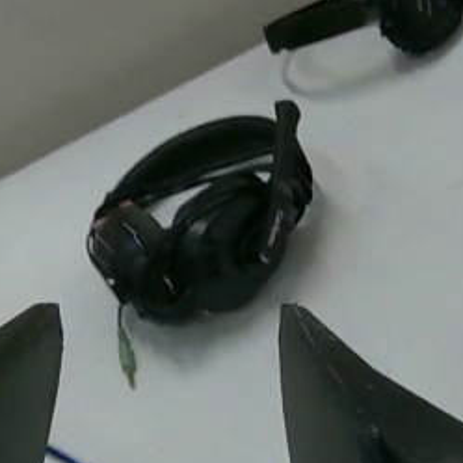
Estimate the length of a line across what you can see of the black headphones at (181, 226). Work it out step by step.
Real size ≈ 14.9 cm
Edge pixels: (90, 254), (311, 189)
Size in the image = √((311 - 90)² + (254 - 189)²) = 230 px
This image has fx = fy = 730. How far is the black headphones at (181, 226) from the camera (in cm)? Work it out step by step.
Depth = focal length · real size / size in the image = 730 · 14.9 / 230 = 47.3 cm
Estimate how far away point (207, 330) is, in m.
0.467
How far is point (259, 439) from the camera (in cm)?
39.3
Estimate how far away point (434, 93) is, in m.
0.556
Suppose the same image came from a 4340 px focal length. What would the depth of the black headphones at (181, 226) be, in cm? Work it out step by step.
Depth = focal length · real size / size in the image = 4340 · 14.9 / 230 = 281.2 cm
